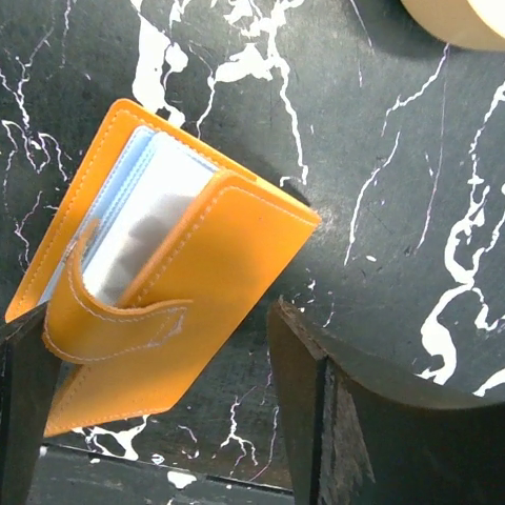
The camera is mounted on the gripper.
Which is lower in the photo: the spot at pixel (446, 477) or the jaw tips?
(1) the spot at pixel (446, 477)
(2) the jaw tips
1
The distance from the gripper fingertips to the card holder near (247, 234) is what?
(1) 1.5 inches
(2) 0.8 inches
1
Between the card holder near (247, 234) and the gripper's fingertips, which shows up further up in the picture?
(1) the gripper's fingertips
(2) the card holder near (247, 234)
2
